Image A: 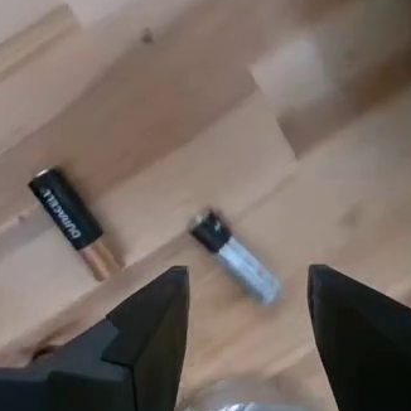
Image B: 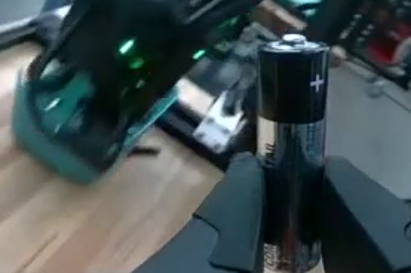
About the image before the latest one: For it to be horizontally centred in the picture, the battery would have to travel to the right.
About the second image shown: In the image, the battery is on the right.
